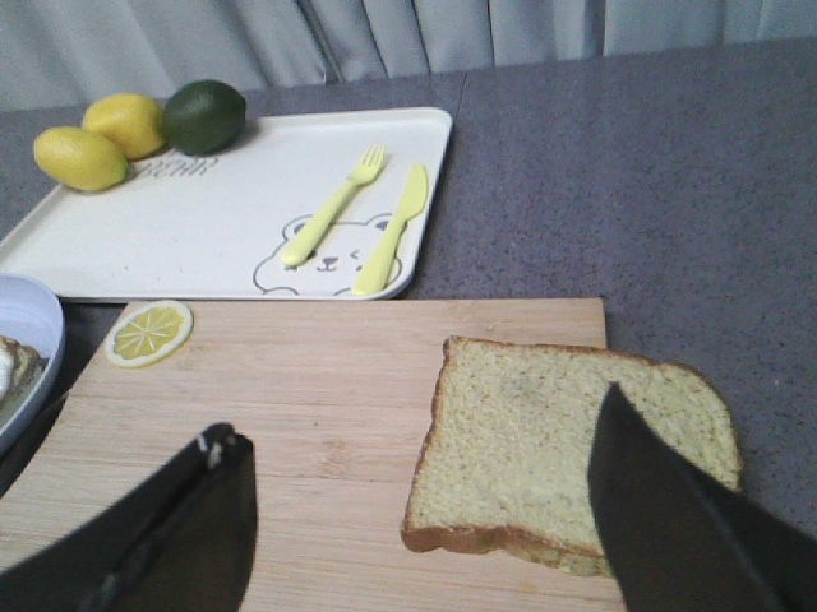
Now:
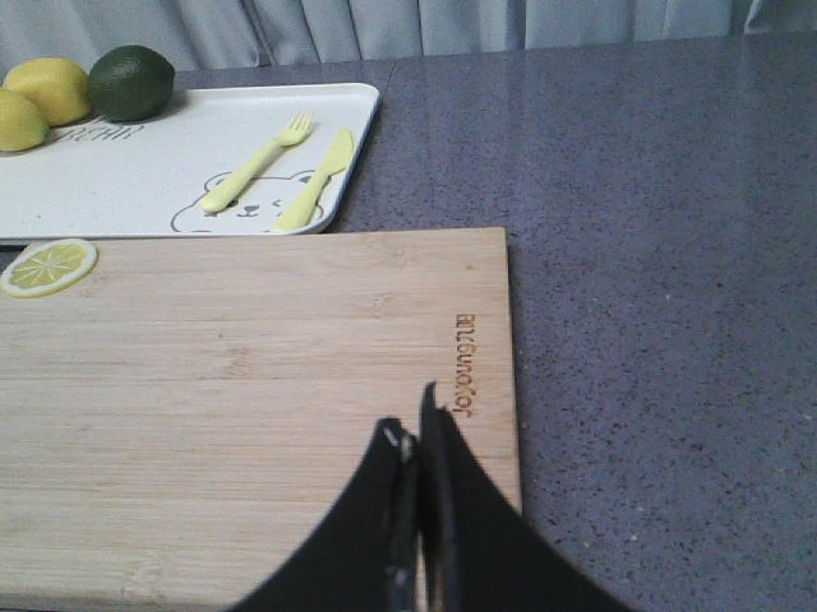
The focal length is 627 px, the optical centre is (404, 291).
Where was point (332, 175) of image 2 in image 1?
[409, 220]
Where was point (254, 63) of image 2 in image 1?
[322, 79]
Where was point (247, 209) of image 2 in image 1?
[325, 262]
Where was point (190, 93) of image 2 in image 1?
[261, 122]
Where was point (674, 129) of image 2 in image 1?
[775, 161]
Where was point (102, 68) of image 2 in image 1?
[176, 106]
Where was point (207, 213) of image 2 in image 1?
[287, 266]
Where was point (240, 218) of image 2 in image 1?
[320, 273]
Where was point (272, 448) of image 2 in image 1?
[376, 562]
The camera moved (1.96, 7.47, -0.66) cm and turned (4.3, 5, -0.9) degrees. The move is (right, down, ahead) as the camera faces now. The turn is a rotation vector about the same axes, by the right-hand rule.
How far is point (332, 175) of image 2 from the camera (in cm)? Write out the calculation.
In image 1: (409, 220)
Lens distortion: small
With the camera's turn undone = (409, 220) rotated by (-4.3, -5, 0.9) degrees = (355, 267)
Disparity in y = 267 - 175 = 92 px
Pixels from centre = 267 - 291 = -24 px
Depth = (focal length · move down - pixels from centre · move ahead) / disparity = (627 · 7.47 - (-24) · (-0.66)) / 92 = (4683.69 - 15.84) / 92 = 4667.85 / 92 = 50.7 cm
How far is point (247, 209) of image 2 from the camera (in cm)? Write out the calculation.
In image 1: (325, 262)
Lens distortion: small
With the camera's turn undone = (325, 262) rotated by (-4.3, -5, 0.9) degrees = (269, 307)
Disparity in y = 307 - 209 = 98 px
Pixels from centre = 307 - 291 = 16 px
Depth = (focal length · move down - pixels from centre · move ahead) / disparity = (627 · 7.47 - 16 · (-0.66)) / 98 = (4683.69 - (-10.56)) / 98 = 4694.25 / 98 = 47.9 cm
